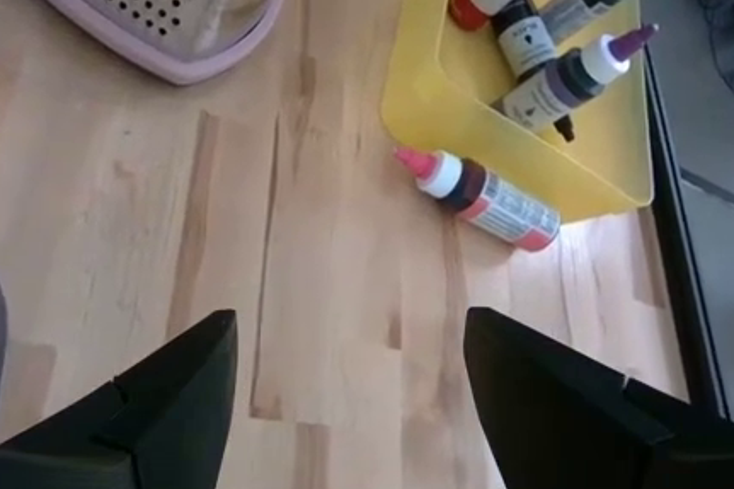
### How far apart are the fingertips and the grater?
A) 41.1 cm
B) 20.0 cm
B) 20.0 cm

